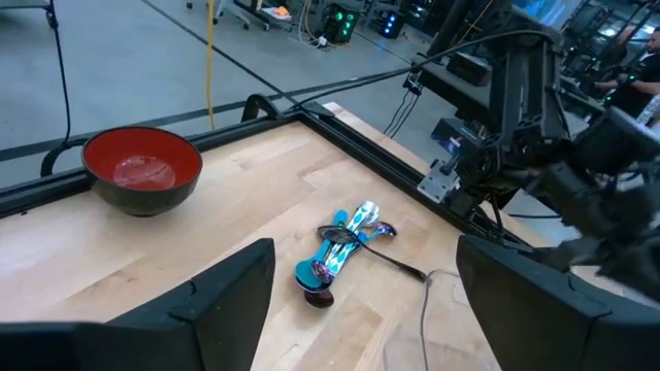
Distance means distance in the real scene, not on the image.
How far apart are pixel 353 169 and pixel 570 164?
0.335 m

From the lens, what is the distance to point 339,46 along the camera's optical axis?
434.2 centimetres

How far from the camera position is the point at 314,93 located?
2946mm

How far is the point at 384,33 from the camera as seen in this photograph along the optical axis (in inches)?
214.14

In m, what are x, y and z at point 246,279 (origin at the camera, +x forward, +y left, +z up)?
(0.082, 0.021, -0.022)

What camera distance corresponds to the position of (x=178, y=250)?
0.361 metres

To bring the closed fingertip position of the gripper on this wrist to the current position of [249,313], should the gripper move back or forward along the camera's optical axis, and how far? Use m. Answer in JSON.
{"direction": "back", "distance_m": 0.026}

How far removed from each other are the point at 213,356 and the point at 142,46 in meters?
3.023

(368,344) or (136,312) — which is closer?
(136,312)

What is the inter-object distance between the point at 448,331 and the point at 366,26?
5749 millimetres

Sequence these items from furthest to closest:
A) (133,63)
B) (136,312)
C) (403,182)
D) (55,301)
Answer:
(133,63)
(403,182)
(55,301)
(136,312)

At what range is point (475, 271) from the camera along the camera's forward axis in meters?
0.094

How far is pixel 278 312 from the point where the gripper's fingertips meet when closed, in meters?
0.274

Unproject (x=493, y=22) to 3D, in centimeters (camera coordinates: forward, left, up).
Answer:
(58.9, -28.6, 29.7)

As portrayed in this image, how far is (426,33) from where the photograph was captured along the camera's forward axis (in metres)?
5.412

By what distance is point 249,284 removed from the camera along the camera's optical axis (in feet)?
0.271

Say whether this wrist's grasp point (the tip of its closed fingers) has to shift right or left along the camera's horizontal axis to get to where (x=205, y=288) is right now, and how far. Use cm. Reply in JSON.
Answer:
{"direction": "left", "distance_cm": 3.7}

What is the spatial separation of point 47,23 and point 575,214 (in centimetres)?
313.2

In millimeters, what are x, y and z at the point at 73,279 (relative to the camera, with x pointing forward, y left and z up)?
(300, 235, -83)

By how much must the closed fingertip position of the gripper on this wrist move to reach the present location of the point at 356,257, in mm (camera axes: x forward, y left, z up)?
(346, -22, -74)

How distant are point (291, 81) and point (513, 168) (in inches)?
105.38

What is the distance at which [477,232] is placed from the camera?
0.589 meters

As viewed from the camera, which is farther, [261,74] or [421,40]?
[421,40]

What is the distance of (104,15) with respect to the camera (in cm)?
264.9

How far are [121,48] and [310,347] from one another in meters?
2.783

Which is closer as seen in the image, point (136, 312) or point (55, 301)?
point (136, 312)

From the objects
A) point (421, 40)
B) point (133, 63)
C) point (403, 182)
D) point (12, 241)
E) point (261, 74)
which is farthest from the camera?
point (421, 40)
